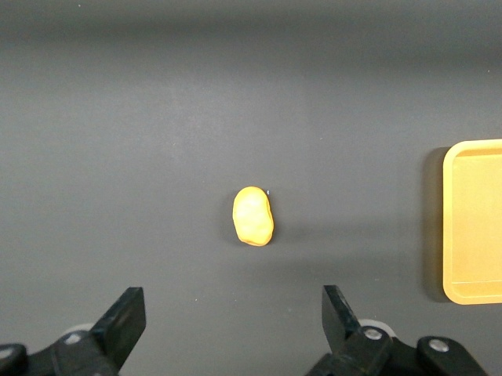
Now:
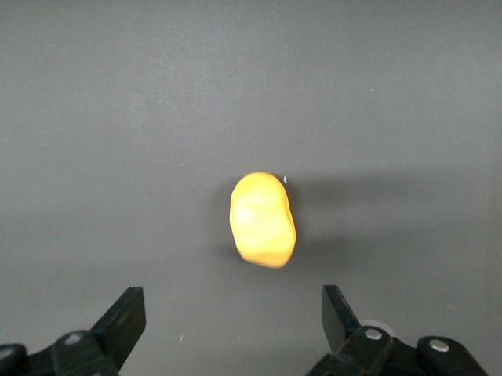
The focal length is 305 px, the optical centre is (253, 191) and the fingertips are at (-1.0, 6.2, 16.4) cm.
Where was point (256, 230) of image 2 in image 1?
[249, 220]
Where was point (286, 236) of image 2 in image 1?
[267, 224]
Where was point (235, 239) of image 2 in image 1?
[236, 227]
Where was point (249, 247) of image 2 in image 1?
[244, 232]
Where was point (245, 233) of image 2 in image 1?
[242, 223]
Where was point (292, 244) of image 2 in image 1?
[271, 230]
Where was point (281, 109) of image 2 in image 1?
[266, 148]
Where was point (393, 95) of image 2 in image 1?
[333, 142]
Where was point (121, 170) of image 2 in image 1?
[164, 184]
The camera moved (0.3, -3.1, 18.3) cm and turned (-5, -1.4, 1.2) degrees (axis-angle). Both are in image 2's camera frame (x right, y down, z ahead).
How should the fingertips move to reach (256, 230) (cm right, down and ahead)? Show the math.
In image 1: (249, 220)
Lens distortion: small
Without the rotation = (249, 220) rotated by (5, 1.4, -1.2) degrees = (257, 193)
Disparity in y = 193 - 230 = -37 px
Pixels from centre = 193 - 191 = 2 px
Depth = (focal length * move down - pixels from centre * move ahead) / disparity = (305 * (-3.1) - 2 * 18.3) / (-37) = (-945.5 - 36.6) / (-37) = -982.1 / (-37) = 26.5 cm
Right of the camera = (x - centre x) * depth / focal length = (256 - 253) * 26.5 / 305 = 0.3 cm
Down from the camera = (y - centre y) * depth / focal length = (230 - 191) * 26.5 / 305 = 3.4 cm
From the fingertips = (right, down, depth) - fingertips = (0.3, 3.4, 26.5) - (-1.0, 6.2, 16.4) = (1.3, -2.8, 10.1) cm
Is that point where the fingertips would close? no
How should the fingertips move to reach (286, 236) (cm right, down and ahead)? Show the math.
In image 1: (267, 224)
Lens distortion: small
Without the rotation = (267, 224) rotated by (5, 1.4, -1.2) degrees = (275, 197)
Disparity in y = 197 - 236 = -39 px
Pixels from centre = 197 - 191 = 6 px
Depth = (focal length * move down - pixels from centre * move ahead) / disparity = (305 * (-3.1) - 6 * 18.3) / (-39) = (-945.5 - 109.8) / (-39) = -1055.3 / (-39) = 27.1 cm
Right of the camera = (x - centre x) * depth / focal length = (286 - 253) * 27.1 / 305 = 2.9 cm
Down from the camera = (y - centre y) * depth / focal length = (236 - 191) * 27.1 / 305 = 4.0 cm
From the fingertips = (right, down, depth) - fingertips = (2.9, 4.0, 27.1) - (-1.0, 6.2, 16.4) = (3.9, -2.2, 10.7) cm
Is that point where the fingertips would close? no
